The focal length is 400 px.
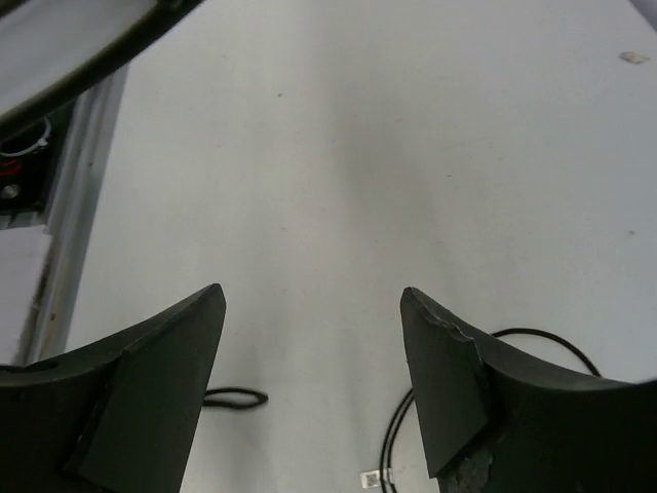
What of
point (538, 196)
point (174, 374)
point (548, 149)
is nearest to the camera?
point (174, 374)

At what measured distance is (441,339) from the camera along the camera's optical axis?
10.2 centimetres

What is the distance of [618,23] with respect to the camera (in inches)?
20.69

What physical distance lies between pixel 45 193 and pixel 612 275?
58.2 centimetres

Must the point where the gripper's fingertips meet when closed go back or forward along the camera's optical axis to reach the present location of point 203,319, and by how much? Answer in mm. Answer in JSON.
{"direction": "back", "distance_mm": 21}

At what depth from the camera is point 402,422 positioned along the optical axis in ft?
1.007

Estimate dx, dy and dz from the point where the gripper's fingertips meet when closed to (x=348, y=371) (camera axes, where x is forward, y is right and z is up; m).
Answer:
(0.180, 0.022, -0.081)

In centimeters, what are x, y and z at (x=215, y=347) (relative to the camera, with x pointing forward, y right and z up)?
(14.2, -4.0, -3.4)

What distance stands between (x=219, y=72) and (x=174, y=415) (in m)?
0.525

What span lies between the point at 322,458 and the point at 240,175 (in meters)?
0.294

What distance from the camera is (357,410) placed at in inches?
12.35

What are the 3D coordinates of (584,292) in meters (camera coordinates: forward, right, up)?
(0.347, 0.223, -0.035)

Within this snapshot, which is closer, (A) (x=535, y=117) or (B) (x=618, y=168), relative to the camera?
(B) (x=618, y=168)

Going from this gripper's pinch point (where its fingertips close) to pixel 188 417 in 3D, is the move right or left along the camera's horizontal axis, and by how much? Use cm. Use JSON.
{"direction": "left", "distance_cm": 3.4}

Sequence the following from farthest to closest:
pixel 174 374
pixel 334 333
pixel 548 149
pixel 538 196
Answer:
1. pixel 548 149
2. pixel 538 196
3. pixel 334 333
4. pixel 174 374

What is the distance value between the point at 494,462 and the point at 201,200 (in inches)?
15.87

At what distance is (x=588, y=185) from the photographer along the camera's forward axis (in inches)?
15.83

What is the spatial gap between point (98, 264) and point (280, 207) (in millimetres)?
191

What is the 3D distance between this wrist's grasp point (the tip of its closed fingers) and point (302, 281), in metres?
0.224

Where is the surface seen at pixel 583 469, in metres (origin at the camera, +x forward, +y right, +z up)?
(0.053, 0.034, -0.029)

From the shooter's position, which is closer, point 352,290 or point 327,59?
point 352,290

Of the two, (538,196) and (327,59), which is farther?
(327,59)

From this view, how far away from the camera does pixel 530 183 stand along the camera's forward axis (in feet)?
1.339

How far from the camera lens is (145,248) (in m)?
0.404

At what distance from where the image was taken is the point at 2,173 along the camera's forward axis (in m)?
0.456

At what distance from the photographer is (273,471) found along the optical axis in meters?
0.297

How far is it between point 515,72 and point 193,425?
0.536m
